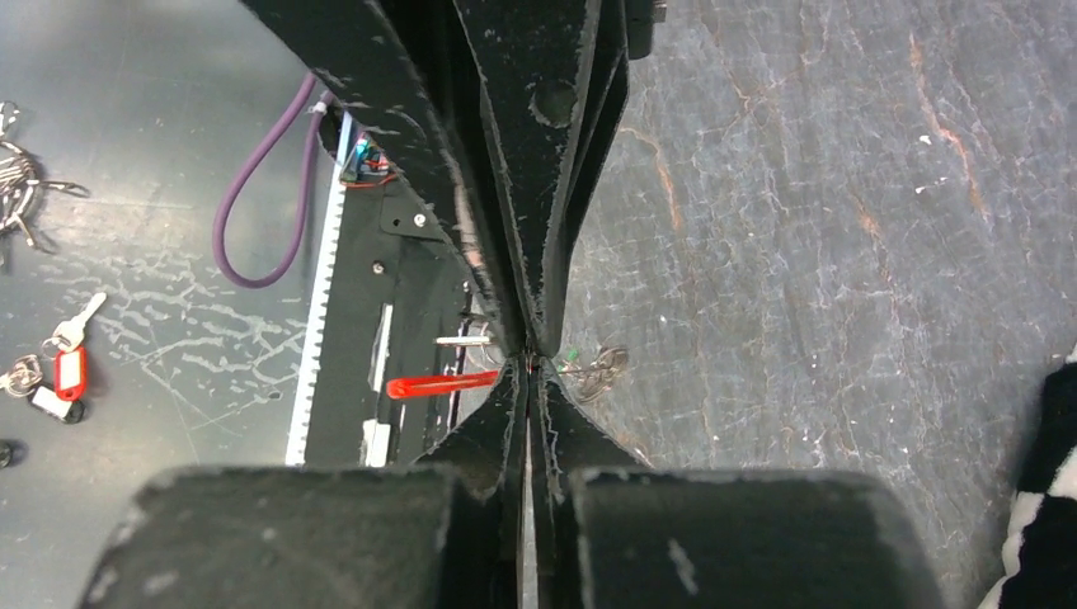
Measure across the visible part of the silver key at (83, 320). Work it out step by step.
Actual size ≈ 5.2 cm
Edges: (58, 346), (106, 297)
Apparent size = √((106 - 58)² + (346 - 297)²) = 69 px
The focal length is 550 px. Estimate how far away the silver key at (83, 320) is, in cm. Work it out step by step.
Depth = focal length × actual size / apparent size = 550 × 5.2 / 69 = 41.4 cm
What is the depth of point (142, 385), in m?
0.439
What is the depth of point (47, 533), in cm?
42.5
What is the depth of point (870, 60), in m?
0.489
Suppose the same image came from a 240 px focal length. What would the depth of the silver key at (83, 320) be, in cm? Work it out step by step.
Depth = focal length × actual size / apparent size = 240 × 5.2 / 69 = 18.1 cm
